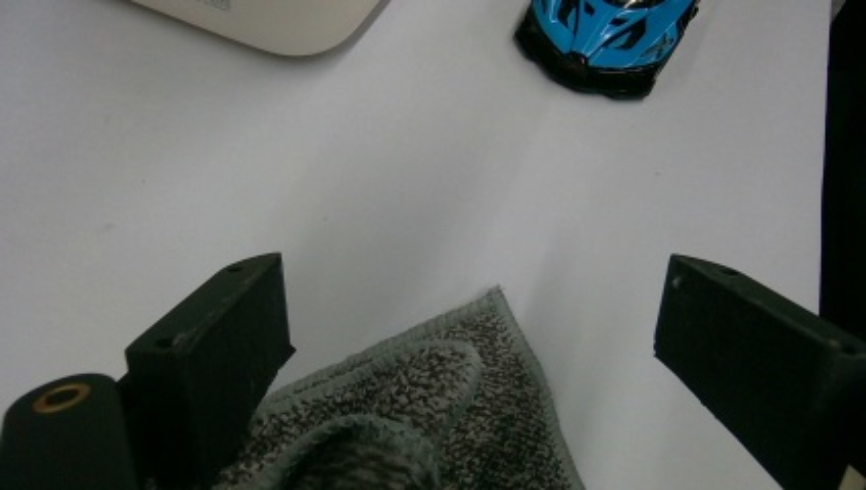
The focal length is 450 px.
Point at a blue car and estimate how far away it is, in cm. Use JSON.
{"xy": [603, 43], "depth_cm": 18.8}
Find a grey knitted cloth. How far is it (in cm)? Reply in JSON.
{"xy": [421, 415], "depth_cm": 9.9}
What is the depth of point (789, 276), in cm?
16.7
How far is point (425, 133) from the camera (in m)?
0.189
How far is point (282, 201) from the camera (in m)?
0.174
